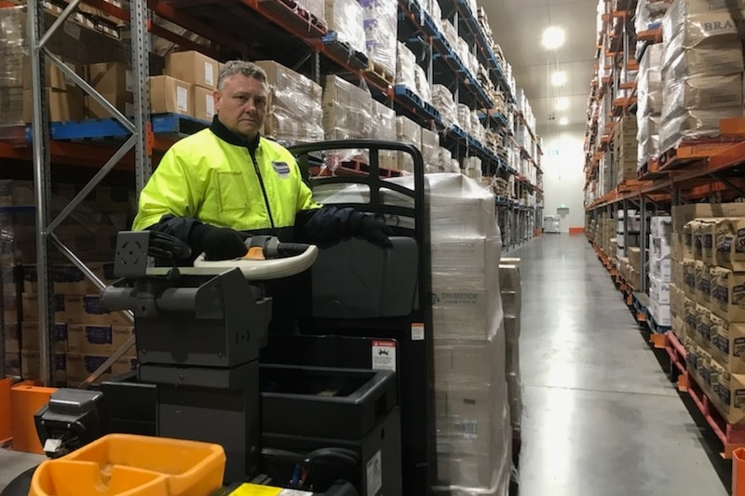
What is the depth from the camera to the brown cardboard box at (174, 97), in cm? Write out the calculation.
Edges: (149, 95), (192, 95)
Actual span parallel to the image plane ≈ 22.5 cm
Span in the image = 192 − 149 = 43 px
Focal length ≈ 550 px
Distance from the camera = focal length × actual span / span in the image = 550 × 22.5 / 43 = 287.8 cm
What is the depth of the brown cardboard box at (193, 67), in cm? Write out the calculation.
Edges: (167, 57), (218, 76)
Actual span parallel to the image plane ≈ 31.1 cm
Span in the image = √((218 − 167)² + (76 − 57)²) = 54 px
Distance from the camera = focal length × actual span / span in the image = 550 × 31.1 / 54 = 316.8 cm
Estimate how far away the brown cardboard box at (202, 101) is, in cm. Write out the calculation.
Edges: (203, 87), (203, 120)
Actual span parallel to the image plane ≈ 18.9 cm
Span in the image = 120 − 87 = 33 px
Distance from the camera = focal length × actual span / span in the image = 550 × 18.9 / 33 = 315.0 cm
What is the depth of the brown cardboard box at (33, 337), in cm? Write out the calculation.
Edges: (21, 336), (67, 338)
Actual span parallel to the image plane ≈ 29.8 cm
Span in the image = √((67 − 21)² + (338 − 336)²) = 46 px
Distance from the camera = focal length × actual span / span in the image = 550 × 29.8 / 46 = 356.3 cm
